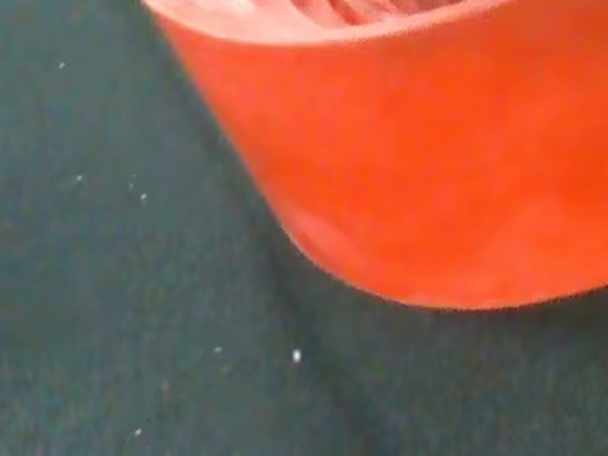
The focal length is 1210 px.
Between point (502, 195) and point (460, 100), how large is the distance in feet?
0.05

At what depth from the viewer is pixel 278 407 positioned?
171 mm

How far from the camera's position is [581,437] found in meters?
0.15

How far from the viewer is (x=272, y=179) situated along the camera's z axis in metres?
0.17

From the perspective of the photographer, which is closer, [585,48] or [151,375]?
[585,48]

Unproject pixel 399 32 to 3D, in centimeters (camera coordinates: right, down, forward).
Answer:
(1.0, -2.1, 13.4)

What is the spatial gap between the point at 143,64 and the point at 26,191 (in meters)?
0.04

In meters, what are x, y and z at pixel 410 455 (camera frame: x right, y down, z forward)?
(0.014, 0.030, 0.156)

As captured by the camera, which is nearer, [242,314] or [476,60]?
[476,60]

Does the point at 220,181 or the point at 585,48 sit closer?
the point at 585,48

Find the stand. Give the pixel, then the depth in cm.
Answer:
(535, 147), 14.4 cm

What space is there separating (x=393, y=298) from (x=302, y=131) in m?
0.03

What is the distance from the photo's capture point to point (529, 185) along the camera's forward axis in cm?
14.9

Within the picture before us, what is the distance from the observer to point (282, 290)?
0.611ft

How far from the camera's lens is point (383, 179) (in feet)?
0.50

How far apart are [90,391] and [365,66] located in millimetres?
77

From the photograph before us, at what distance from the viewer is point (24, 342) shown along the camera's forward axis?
20.1 cm

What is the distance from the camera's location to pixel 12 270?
21.4 cm
